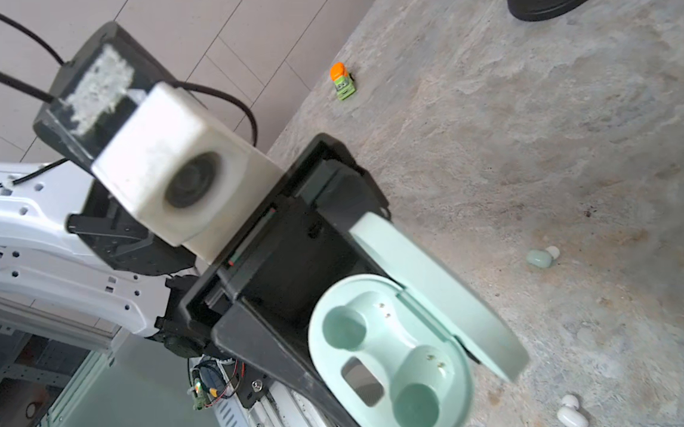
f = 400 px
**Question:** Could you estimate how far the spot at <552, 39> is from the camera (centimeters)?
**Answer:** Looks like 53.0 centimeters.

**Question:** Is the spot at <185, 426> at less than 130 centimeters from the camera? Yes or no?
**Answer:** Yes.

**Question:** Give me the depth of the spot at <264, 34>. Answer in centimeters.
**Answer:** It's about 76.1 centimeters away.

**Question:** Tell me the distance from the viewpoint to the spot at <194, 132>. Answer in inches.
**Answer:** About 4.0 inches.

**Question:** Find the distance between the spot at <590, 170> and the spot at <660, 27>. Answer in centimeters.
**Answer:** That's roughly 16.2 centimeters.

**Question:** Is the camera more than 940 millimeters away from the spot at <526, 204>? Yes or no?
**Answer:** No.

